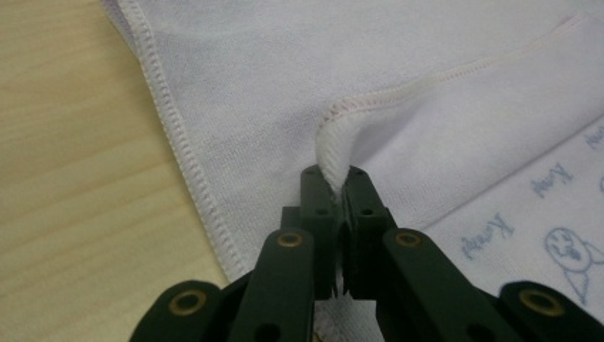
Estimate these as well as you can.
(1) What distance separates pixel (210, 211) from the camera? Report lengths in centimetres. Round it. Write numbers in words.
Solution: nine centimetres
(2) Pixel (130, 121) or pixel (497, 86): which one is nearer the camera?
Solution: pixel (130, 121)
(3) Say which is more distant from the camera: pixel (201, 198) or pixel (130, 96).
Solution: pixel (130, 96)
(4) Which sits further from the lens, pixel (215, 17) or pixel (265, 184)?
Solution: pixel (215, 17)
(5) I need the actual distance from pixel (130, 96) to pixel (497, 86), not the on-screen one. Report lengths in centimetres. Round it. Write numbers in words.
Solution: nineteen centimetres
(6) What is the true 3D distance from pixel (215, 17) to pixel (201, 198)? Report lengths in centimetres. Round it. Write numbers in words.
Solution: ten centimetres
(7) In the actual world, pixel (130, 121) is how far from pixel (265, 184)? Report lengths in centimetres. Round it. Write numbers in words.
Solution: six centimetres
